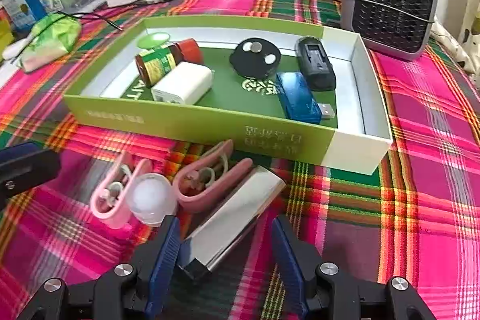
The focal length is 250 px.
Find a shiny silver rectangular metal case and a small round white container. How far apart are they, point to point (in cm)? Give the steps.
Shiny silver rectangular metal case: at (237, 215), depth ≈ 12.7 cm
Small round white container: at (150, 197), depth ≈ 12.8 cm
Difference across the image ≈ 4.7 cm
Depth difference = 12.8 − 12.7 = 0.1 cm
Total distance = √(difference across the image² + depth difference²) = √(4.7² + 0.1²) = 4.7 cm
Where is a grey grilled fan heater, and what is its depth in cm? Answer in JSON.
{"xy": [392, 1], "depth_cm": 17.9}
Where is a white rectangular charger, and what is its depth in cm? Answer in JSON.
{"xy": [183, 85], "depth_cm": 17.6}
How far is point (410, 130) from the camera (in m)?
0.163
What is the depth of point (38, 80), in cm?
26.7
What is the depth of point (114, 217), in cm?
12.5
